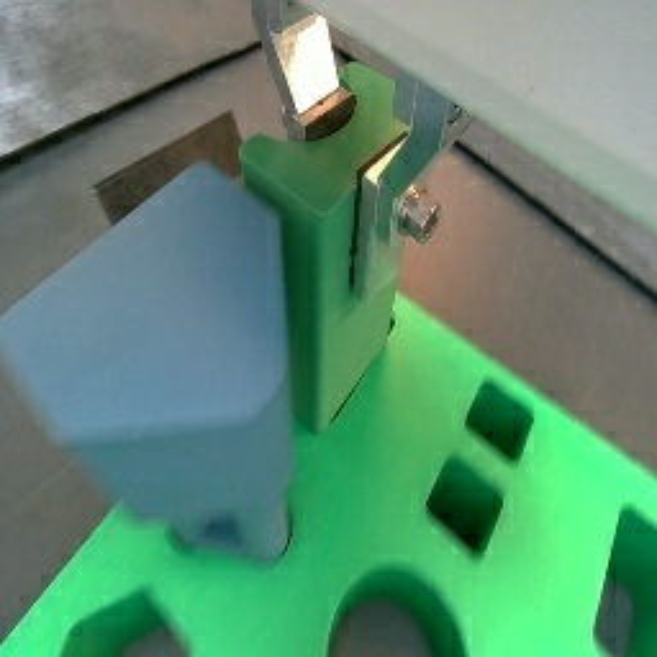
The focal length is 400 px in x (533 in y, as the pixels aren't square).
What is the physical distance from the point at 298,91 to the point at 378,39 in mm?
55

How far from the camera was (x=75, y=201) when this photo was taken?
340 millimetres

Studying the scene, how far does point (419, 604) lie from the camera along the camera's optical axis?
17.7cm

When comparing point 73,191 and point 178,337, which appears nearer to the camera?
point 178,337

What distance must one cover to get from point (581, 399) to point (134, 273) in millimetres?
268

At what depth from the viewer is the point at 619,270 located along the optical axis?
30.4 cm

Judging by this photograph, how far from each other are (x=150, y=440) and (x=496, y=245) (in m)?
0.304

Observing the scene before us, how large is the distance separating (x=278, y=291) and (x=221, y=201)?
2.9cm

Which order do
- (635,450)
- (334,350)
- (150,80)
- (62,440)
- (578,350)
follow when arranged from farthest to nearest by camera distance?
(150,80)
(578,350)
(635,450)
(334,350)
(62,440)

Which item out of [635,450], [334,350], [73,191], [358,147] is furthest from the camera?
[73,191]

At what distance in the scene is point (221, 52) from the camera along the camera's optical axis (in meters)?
0.444

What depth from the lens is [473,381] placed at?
0.204 m

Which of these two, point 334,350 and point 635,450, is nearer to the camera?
point 334,350

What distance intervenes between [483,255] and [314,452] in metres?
0.204

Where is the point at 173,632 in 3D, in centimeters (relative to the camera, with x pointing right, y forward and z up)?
(-6.8, 18.4, -10.4)

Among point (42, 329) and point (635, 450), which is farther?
point (635, 450)

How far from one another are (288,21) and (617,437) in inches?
10.11

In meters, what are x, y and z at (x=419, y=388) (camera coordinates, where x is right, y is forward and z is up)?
(0.049, 0.201, -0.022)

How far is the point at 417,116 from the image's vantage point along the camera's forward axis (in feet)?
0.330

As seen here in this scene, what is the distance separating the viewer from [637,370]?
26.6 cm

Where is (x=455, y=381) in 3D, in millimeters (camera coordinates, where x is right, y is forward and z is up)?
(68, 203, -19)

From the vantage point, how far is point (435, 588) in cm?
15.9

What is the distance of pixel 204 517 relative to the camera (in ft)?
0.361
